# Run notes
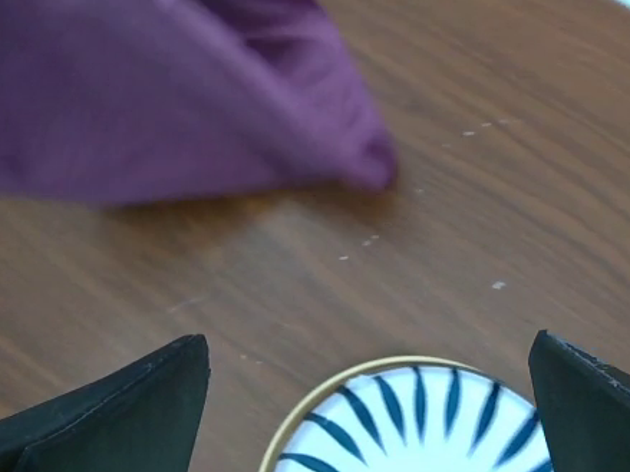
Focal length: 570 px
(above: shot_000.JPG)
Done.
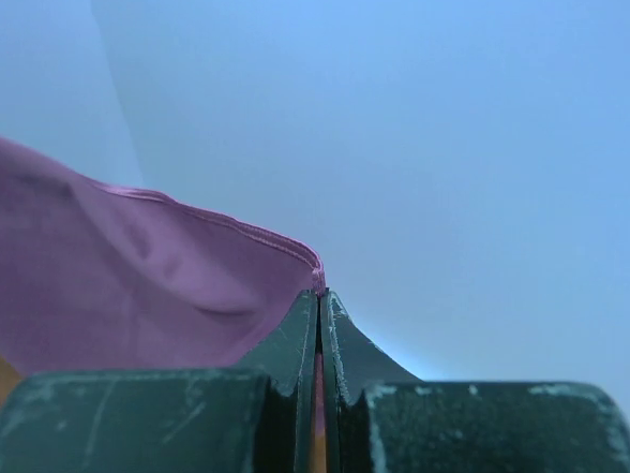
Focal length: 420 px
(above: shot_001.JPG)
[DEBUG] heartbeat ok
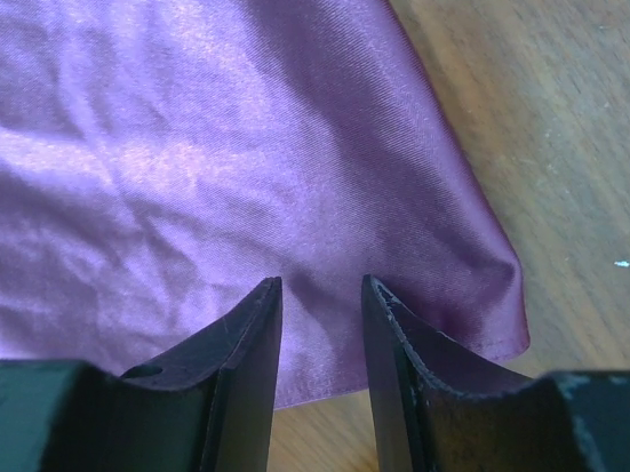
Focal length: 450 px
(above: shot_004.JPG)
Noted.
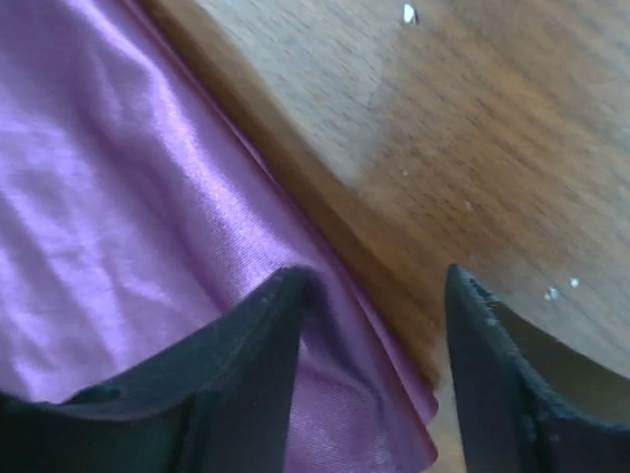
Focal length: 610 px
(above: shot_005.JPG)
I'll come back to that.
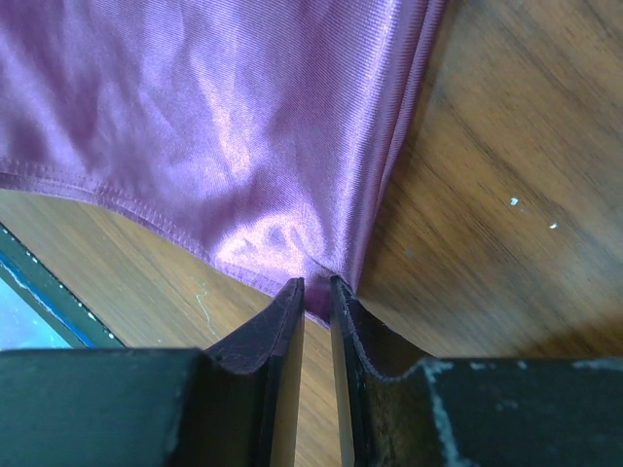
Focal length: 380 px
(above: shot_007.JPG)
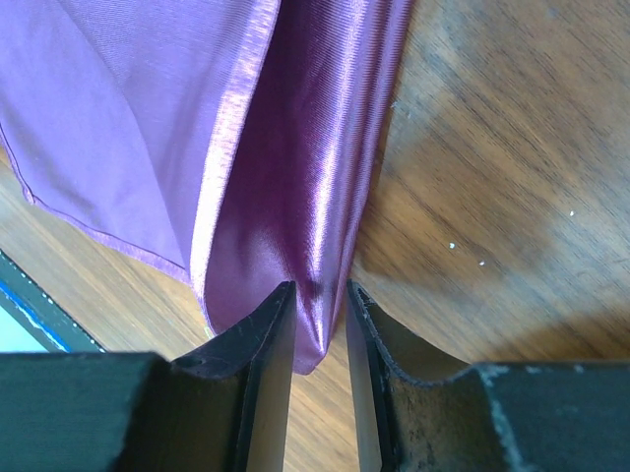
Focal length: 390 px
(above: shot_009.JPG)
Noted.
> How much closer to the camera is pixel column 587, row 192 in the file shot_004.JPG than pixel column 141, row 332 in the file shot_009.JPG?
6.8 inches.
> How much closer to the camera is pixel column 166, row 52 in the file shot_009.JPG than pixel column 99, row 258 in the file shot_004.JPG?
1.3 inches.
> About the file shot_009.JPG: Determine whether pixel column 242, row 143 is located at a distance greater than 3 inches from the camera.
Yes.
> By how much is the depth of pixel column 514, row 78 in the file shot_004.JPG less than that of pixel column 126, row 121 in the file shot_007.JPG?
1.7 inches.
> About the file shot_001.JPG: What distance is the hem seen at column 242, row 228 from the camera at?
9.3 inches.
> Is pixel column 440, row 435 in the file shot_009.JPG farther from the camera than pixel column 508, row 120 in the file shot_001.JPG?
No.
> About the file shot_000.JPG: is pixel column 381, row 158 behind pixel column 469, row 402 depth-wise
Yes.
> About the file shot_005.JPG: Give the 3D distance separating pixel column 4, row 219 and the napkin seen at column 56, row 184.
1.0 inches.
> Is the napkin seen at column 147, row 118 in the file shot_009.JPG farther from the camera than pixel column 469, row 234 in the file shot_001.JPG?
No.
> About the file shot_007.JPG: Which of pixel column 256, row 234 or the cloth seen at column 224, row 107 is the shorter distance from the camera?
The cloth seen at column 224, row 107.
